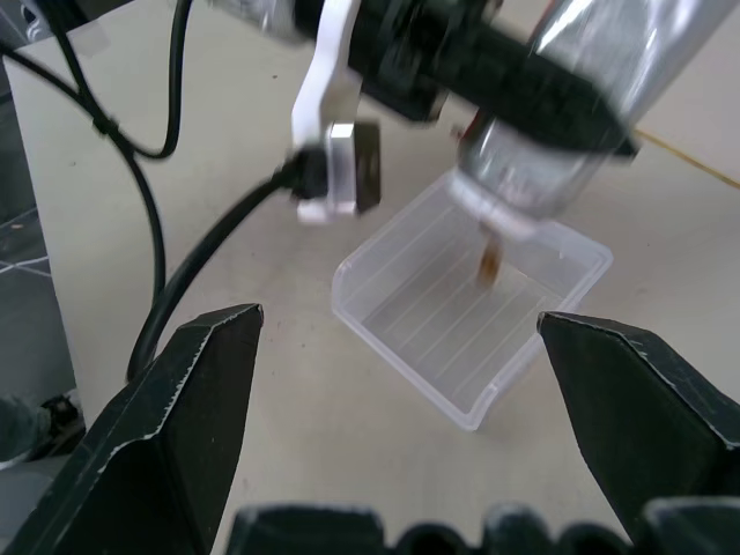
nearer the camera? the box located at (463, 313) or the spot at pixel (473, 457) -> the spot at pixel (473, 457)
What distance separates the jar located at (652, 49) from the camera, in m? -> 0.148 m
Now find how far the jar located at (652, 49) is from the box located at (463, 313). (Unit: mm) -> 147 mm
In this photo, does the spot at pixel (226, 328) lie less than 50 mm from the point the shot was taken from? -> no
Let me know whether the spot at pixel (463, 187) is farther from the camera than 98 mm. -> yes
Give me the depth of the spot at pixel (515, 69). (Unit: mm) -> 147 mm
